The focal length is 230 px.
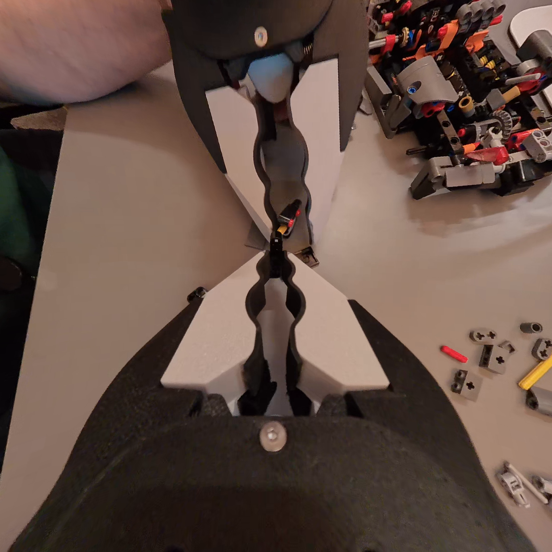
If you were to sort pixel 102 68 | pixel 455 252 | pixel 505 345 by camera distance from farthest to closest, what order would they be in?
pixel 102 68, pixel 455 252, pixel 505 345

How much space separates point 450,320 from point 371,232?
84 millimetres

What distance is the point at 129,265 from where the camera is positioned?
7.65 inches

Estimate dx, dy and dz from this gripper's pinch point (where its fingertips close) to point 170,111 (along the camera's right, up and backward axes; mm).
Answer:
(-108, 153, -84)

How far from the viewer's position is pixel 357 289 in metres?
0.176

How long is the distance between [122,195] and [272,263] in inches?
6.61

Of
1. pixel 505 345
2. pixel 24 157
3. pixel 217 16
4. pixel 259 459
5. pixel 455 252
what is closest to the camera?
pixel 259 459

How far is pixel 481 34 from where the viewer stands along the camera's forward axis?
19.0 centimetres

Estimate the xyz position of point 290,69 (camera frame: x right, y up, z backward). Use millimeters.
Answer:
(8, 112, -126)

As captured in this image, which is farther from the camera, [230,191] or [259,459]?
[230,191]

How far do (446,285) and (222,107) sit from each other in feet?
0.623

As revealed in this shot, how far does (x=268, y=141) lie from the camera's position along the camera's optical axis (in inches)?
8.58

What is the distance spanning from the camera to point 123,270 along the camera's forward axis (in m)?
0.193

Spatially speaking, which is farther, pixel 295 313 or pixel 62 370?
pixel 62 370

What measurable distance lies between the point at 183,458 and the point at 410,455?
4.6 cm

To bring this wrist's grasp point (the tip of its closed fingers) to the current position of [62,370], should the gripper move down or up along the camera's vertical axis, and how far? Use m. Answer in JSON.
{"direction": "down", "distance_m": 0.086}

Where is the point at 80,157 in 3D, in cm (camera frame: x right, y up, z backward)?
(-19.2, 11.6, -22.8)

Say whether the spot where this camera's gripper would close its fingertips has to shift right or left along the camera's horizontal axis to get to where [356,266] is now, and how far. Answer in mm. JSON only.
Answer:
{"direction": "right", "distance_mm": 62}

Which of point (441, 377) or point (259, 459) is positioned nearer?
point (259, 459)

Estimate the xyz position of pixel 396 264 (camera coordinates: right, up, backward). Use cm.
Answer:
(9.3, 0.9, -17.9)

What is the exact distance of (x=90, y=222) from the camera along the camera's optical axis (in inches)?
8.18

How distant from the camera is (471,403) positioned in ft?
0.494

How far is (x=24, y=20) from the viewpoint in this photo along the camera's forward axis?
18.5cm

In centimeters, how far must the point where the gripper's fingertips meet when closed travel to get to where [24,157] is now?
37.6

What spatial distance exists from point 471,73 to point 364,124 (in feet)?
0.259

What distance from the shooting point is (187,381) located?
0.209 feet

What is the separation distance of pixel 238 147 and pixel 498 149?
156 mm
